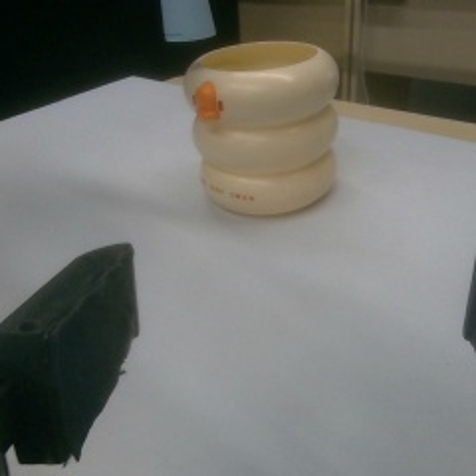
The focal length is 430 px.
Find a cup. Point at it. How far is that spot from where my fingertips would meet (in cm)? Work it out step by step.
Where the fingertips would meet: at (295, 263), depth ≈ 11.2 cm
Cup: at (268, 129), depth ≈ 26.9 cm
Ahead = object depth − fingertip depth = 26.9 − 11.2 = 15.7 cm
Right of the fingertips ≈ -0.4 cm
Down from the fingertips ≈ -7.4 cm
Distance = √(ahead² + right² + down²) = √(15.7² + (-0.4)² + (-7.4)²) = 17.4 cm
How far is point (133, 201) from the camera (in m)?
0.341
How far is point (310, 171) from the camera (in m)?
0.296
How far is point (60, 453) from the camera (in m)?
0.066
